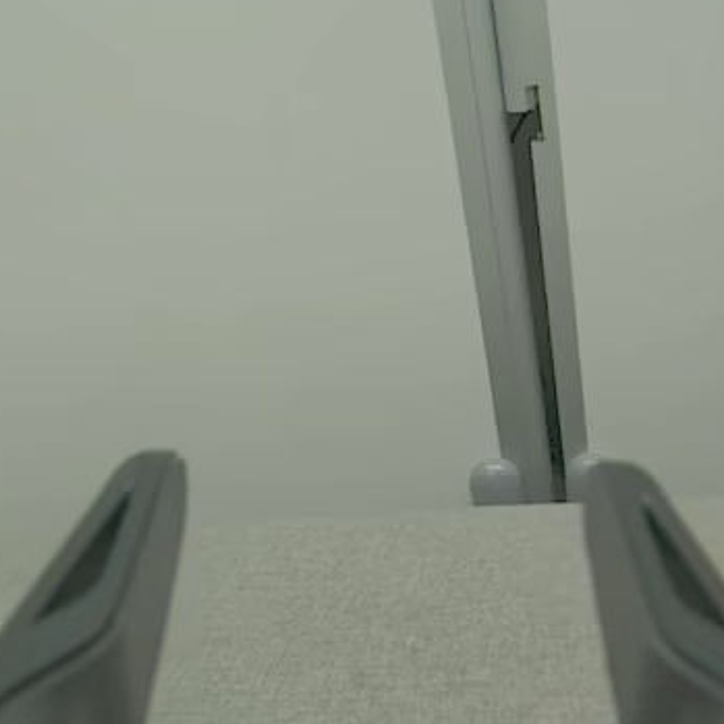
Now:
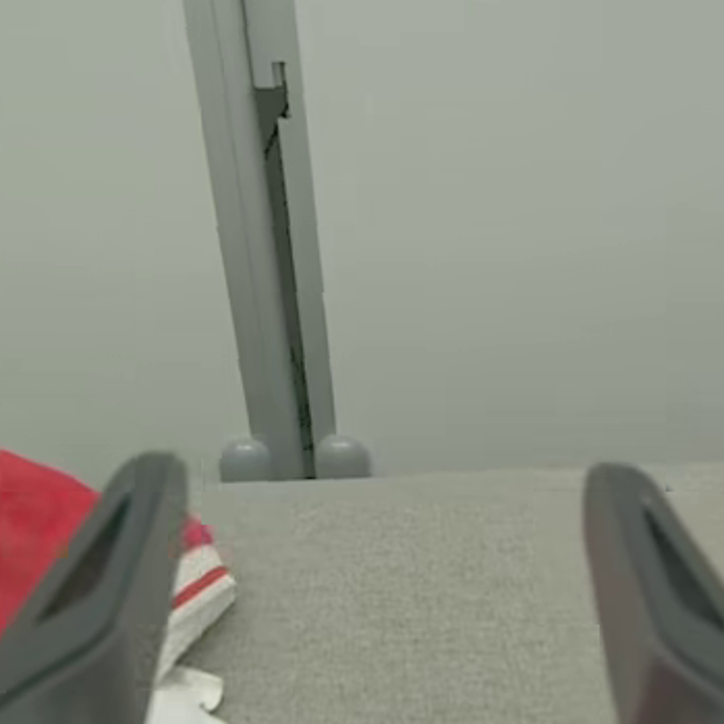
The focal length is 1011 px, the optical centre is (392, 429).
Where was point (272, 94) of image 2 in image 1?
[526, 118]
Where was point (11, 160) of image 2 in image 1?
[275, 198]
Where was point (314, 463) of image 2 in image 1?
[564, 484]
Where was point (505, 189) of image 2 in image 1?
out of view
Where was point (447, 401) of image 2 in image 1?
[703, 418]
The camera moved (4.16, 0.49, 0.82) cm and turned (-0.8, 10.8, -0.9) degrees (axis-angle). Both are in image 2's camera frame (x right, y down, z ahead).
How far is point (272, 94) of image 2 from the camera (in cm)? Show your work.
In image 1: (526, 118)
Lens distortion: small
Corrected for the turn = (526, 118) rotated by (0.8, -10.8, 0.9) degrees = (340, 106)
Parallax in x = 340 - 272 = 68 px
Pixels from centre = 340 - 392 = -52 px
Depth = (focal length × move right - pixels from centre × move ahead) / parallax = (1011 × 4.16 - (-52) × 0.82) / 68 = (4205.76 - (-42.64)) / 68 = 4248.4 / 68 = 62.5 cm
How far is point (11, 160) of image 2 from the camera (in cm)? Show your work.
In image 1: (275, 198)
Lens distortion: small
Corrected for the turn = (275, 198) rotated by (0.8, -10.8, 0.9) degrees = (78, 170)
Parallax in x = 78 - 11 = 67 px
Pixels from centre = 78 - 392 = -314 px
Depth = (focal length × move right - pixels from centre × move ahead) / parallax = (1011 × 4.16 - (-314) × 0.82) / 67 = (4205.76 - (-257.48)) / 67 = 4463.24 / 67 = 66.6 cm
